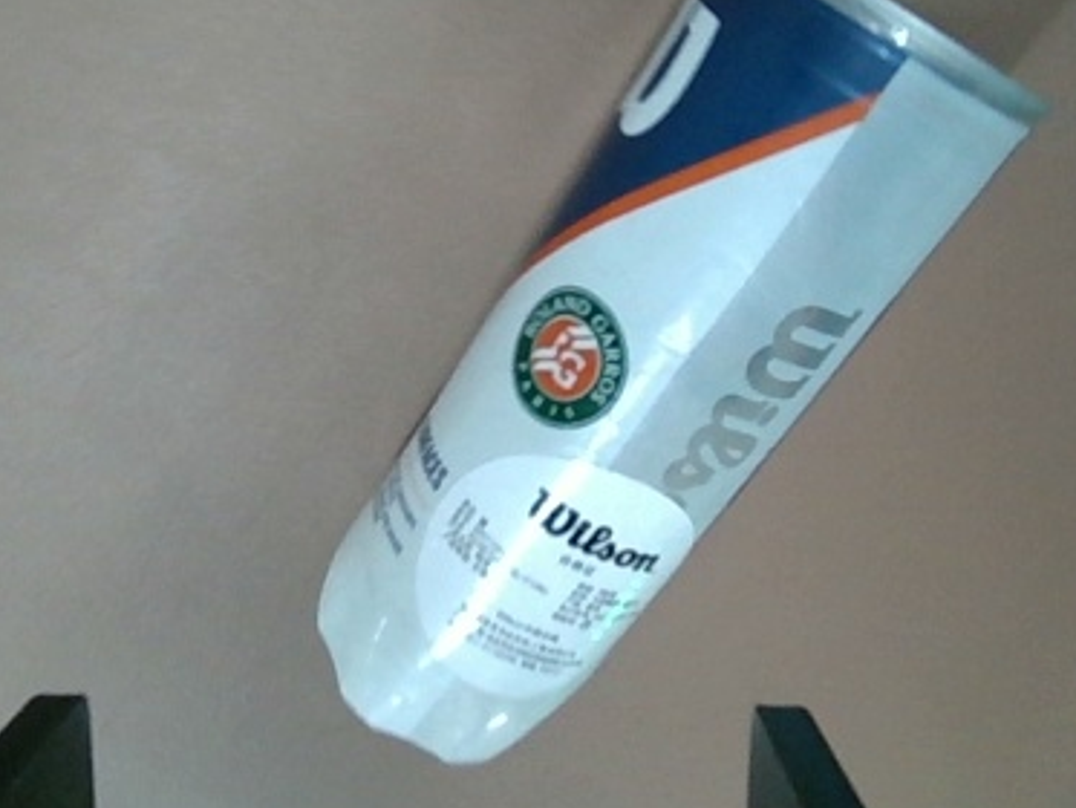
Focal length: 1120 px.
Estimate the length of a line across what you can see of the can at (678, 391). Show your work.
Physical size ≈ 6.6 cm
Opposite edges: (521, 277), (763, 454)
Apparent size = √((763 − 521)² + (454 − 277)²) = 300 px
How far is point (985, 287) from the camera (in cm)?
29.4
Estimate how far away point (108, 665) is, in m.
0.374
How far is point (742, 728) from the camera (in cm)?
36.8
